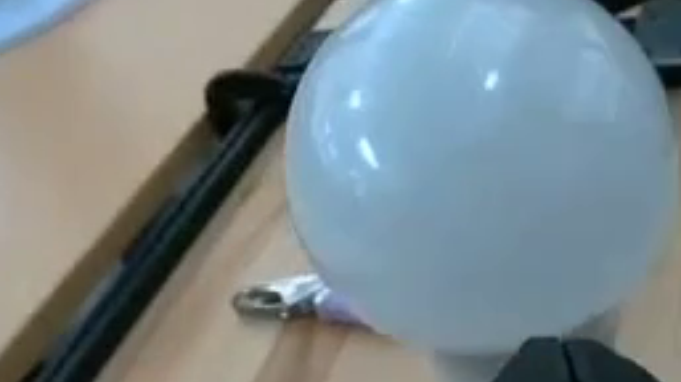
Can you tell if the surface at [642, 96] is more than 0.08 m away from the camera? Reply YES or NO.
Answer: YES
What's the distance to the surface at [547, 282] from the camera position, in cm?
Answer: around 11.4 cm
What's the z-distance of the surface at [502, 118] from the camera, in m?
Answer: around 0.111 m
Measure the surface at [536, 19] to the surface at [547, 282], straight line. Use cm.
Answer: around 3.6 cm
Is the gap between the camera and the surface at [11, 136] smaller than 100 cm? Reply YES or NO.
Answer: YES
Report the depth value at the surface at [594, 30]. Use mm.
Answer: around 119 mm
